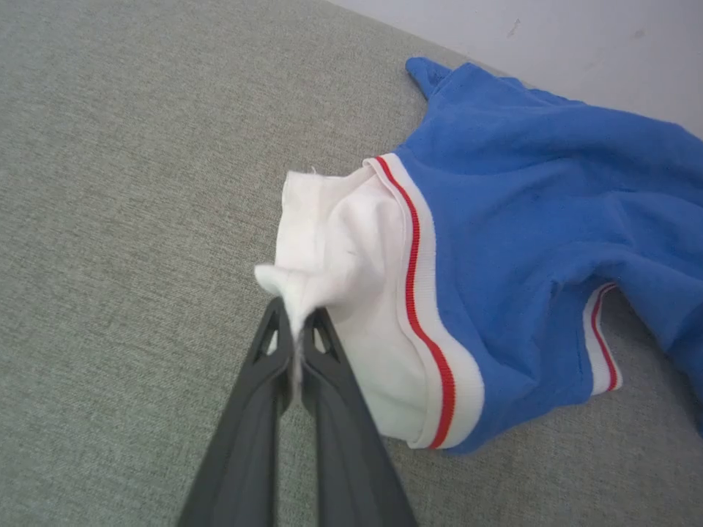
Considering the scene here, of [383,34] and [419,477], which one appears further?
[383,34]

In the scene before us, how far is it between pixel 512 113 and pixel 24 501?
0.29 meters

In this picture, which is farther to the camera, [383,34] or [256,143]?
[383,34]

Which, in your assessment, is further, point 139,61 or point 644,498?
point 139,61

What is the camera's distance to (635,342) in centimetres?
20.8

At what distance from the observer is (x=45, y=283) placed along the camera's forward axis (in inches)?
5.31

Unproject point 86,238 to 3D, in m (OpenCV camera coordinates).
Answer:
(-0.116, -0.011, 0.146)

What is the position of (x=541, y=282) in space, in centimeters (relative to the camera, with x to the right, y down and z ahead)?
(8.5, 0.9, 17.3)

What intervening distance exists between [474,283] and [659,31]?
18.08 inches

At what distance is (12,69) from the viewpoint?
0.579 ft

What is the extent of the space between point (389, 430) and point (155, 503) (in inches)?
3.43

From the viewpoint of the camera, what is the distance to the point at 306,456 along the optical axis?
0.458 feet

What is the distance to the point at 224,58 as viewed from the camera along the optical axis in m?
0.23

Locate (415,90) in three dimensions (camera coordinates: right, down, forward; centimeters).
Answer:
(4.7, -12.7, 26.9)

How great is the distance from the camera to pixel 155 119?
184 mm

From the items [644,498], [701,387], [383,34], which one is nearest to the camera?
[644,498]

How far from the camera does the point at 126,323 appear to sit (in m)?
0.14

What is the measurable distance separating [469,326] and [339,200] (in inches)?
3.08

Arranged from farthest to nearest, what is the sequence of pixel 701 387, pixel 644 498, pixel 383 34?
pixel 383 34
pixel 701 387
pixel 644 498

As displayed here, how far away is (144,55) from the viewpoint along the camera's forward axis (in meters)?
0.21

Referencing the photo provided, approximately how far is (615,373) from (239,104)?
0.798ft

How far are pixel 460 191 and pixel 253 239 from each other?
112 mm

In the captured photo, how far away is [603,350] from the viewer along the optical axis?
0.622 ft
